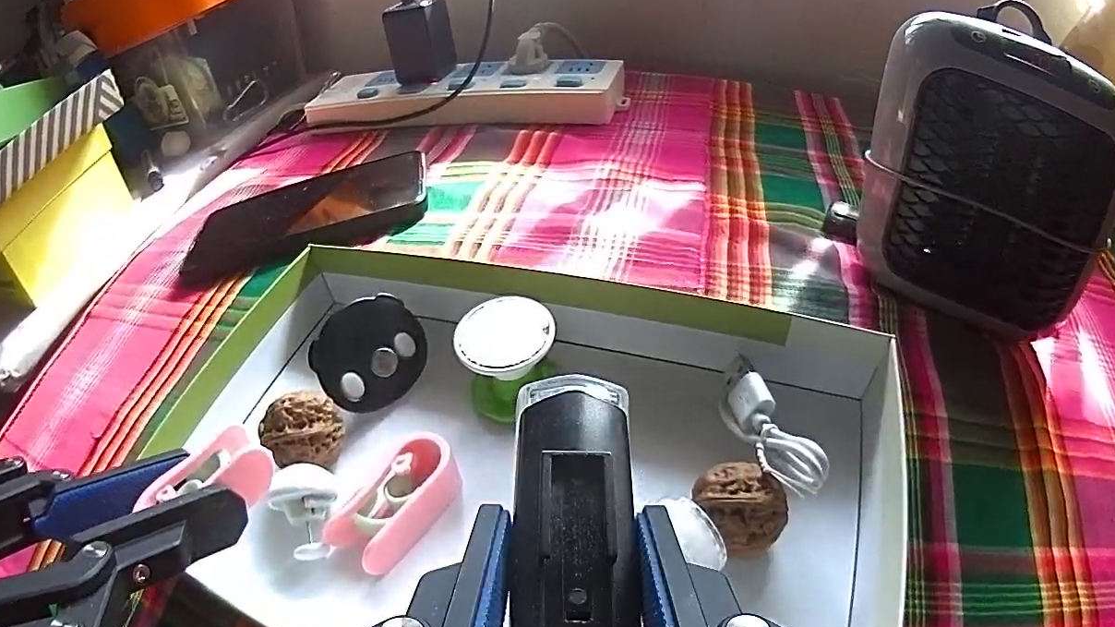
| which farther the pink clip seen at (x=419, y=483) vs the white power strip | the white power strip |
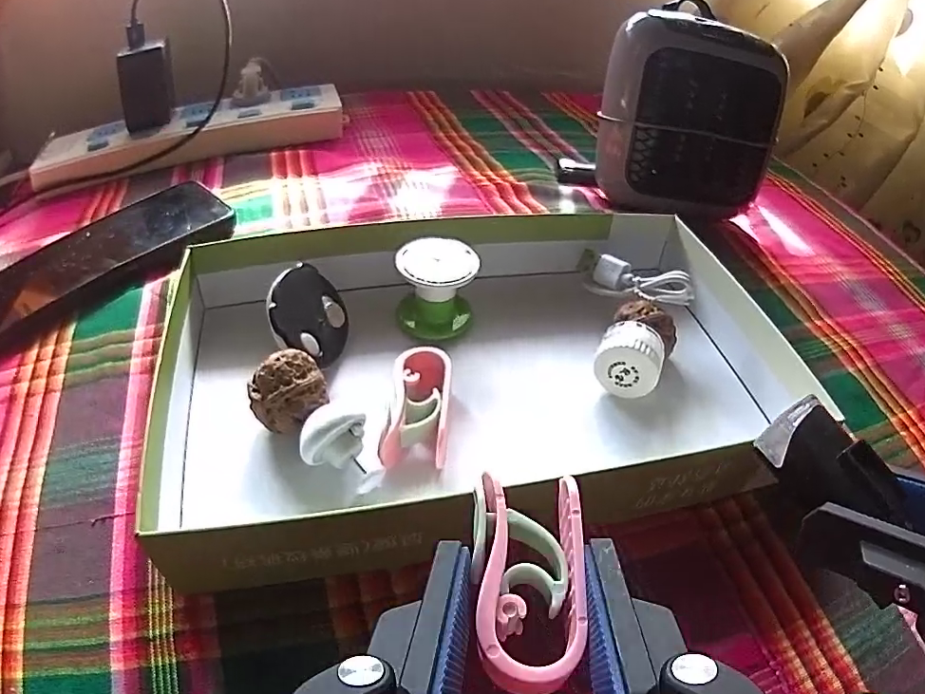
| which farther the white cap seen at (x=630, y=357) vs the phone | the phone |
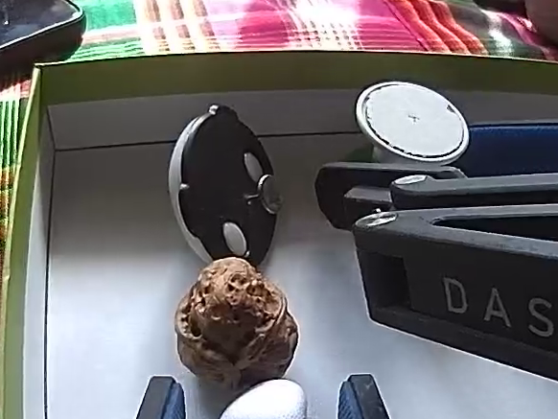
| which farther the walnut vs the shallow white box | the shallow white box |
